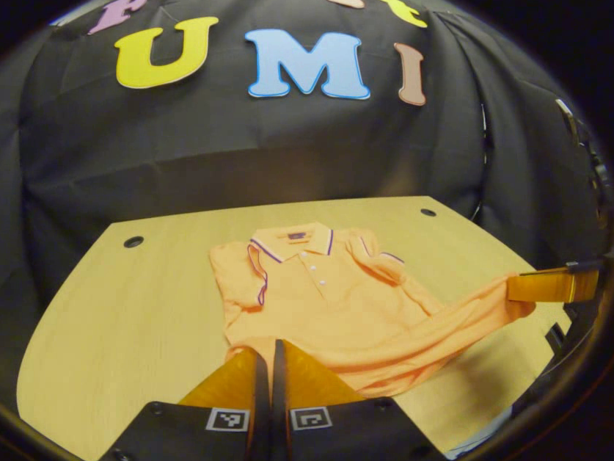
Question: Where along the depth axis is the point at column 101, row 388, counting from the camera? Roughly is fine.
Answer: 141 mm.

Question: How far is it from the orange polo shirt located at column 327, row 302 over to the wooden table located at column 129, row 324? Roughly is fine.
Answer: 323 mm.

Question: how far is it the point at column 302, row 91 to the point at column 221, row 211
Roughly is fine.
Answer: 479 mm.

